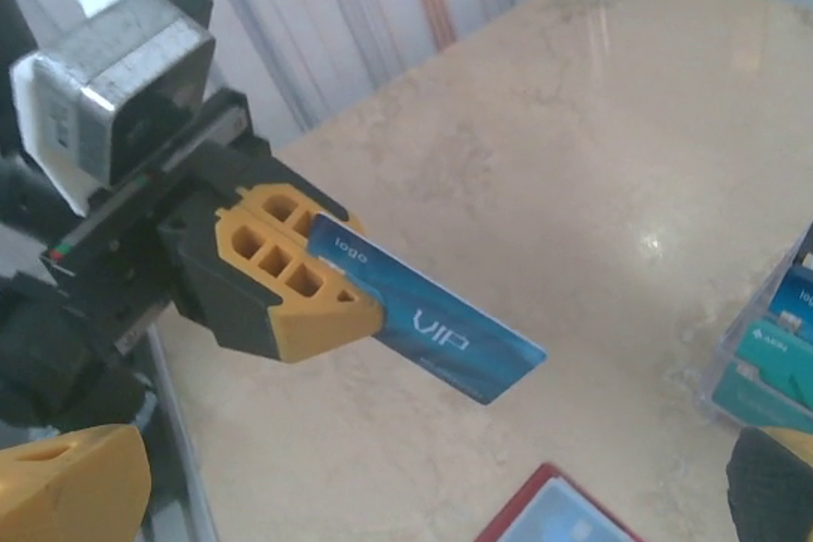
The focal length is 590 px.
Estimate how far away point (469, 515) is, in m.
0.35
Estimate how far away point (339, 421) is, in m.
0.43
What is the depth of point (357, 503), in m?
0.38
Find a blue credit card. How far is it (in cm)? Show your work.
Position in the image: (446, 336)
Opposite edges: (308, 250), (518, 380)
Size in pixels = √((518 − 308)² + (380 − 250)²) = 247 px
Actual size ≈ 8.4 cm
Depth = focal length × actual size / size in pixels = 590 × 8.4 / 247 = 20.1 cm
